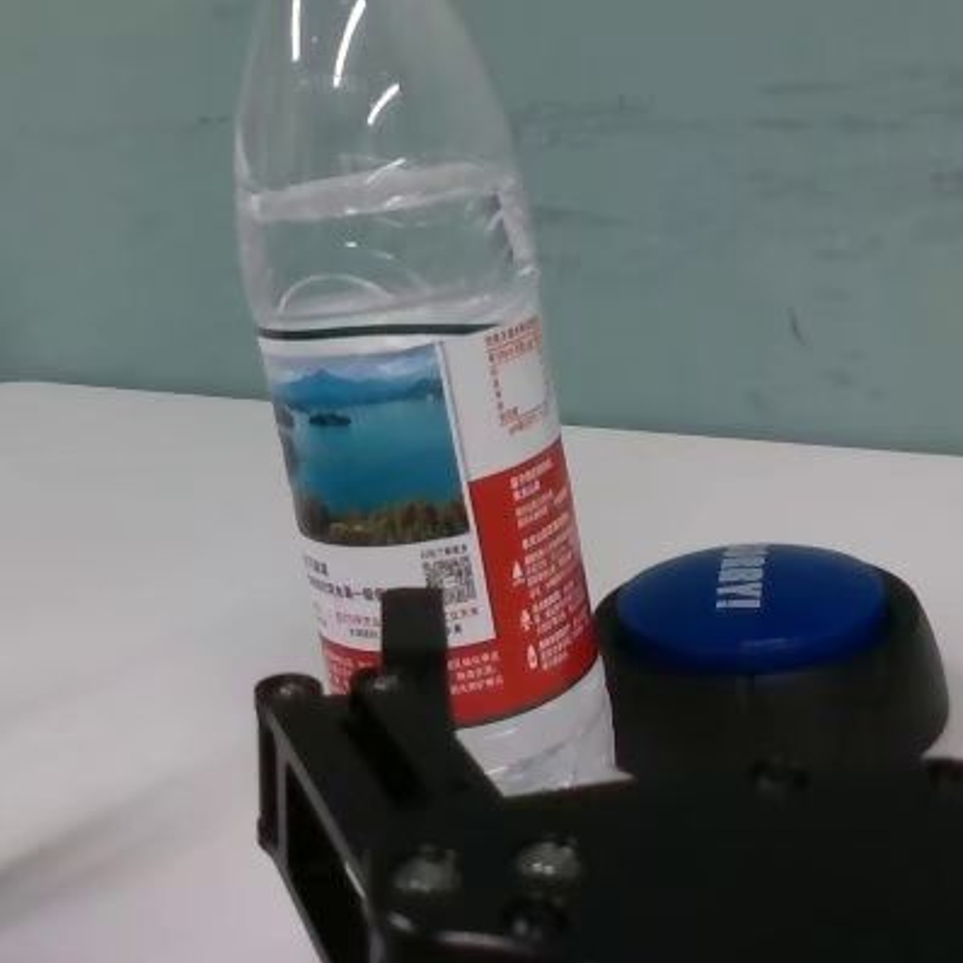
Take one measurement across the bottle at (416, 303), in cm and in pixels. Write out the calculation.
True size ≈ 6.0 cm
Endpoints: (257, 329), (536, 284)
Size in pixels = √((536 − 257)² + (329 − 284)²) = 283 px
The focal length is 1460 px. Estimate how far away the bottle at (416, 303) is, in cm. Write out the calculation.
Distance = focal length × true size / size in pixels = 1460 × 6.0 / 283 = 31.0 cm
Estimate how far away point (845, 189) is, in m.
0.545
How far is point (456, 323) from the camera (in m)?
0.296
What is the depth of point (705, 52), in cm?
57.0
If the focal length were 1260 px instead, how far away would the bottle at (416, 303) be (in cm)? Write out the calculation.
Distance = focal length × true size / size in pixels = 1260 × 6.0 / 283 = 26.7 cm
